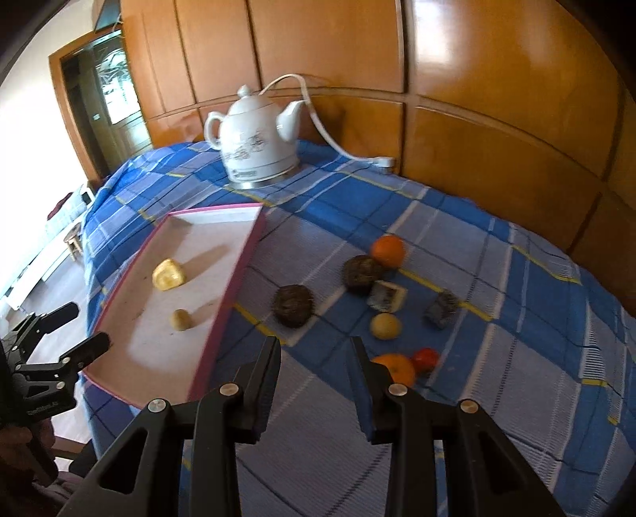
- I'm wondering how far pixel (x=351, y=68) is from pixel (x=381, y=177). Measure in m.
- 0.231 metres
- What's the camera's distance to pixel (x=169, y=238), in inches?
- 14.3 inches
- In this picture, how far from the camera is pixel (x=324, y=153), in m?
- 0.505 metres
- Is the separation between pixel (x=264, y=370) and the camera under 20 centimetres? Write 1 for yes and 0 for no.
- 1
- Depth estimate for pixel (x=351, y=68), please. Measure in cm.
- 33.2 centimetres
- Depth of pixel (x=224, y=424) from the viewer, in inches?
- 2.3 inches
